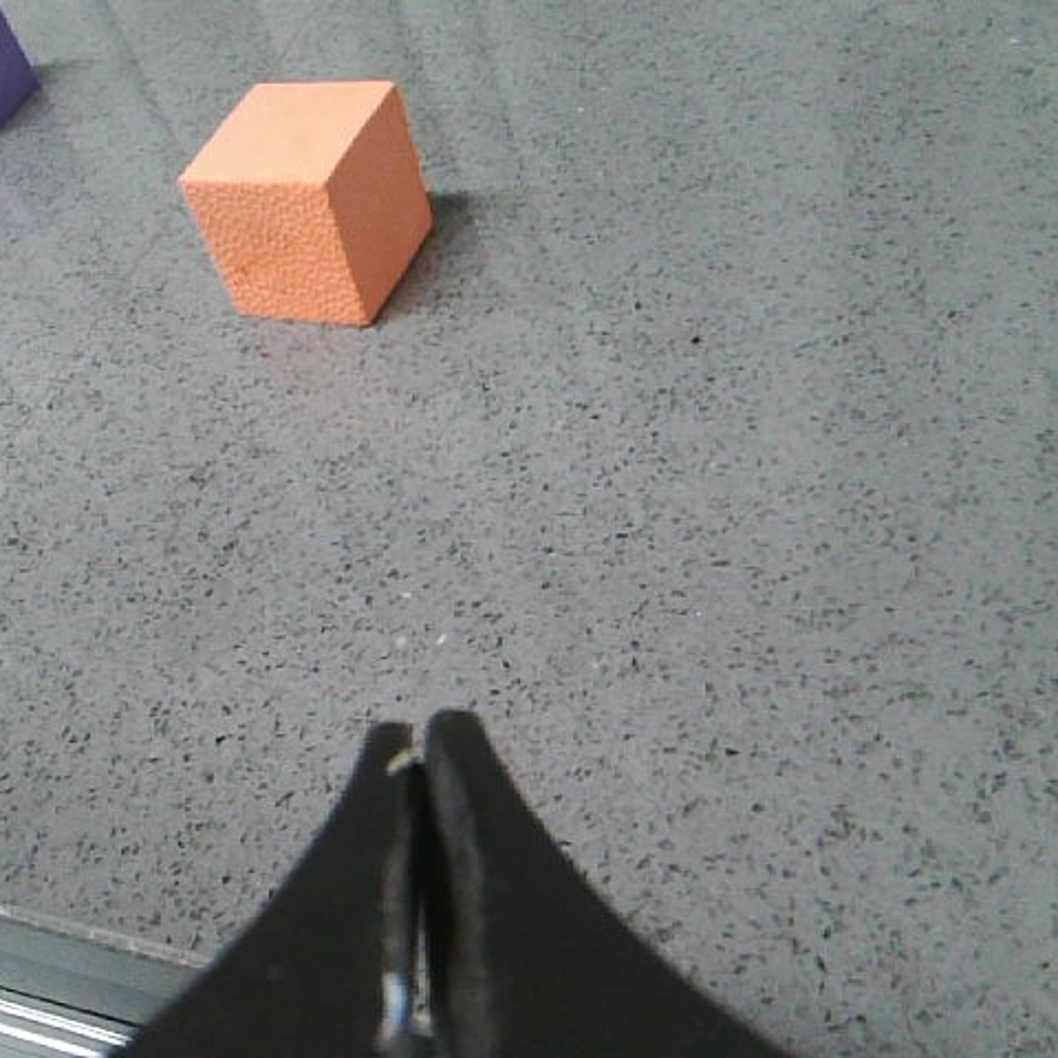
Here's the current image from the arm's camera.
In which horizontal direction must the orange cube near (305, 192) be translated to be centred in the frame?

right

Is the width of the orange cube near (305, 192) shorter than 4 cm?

no

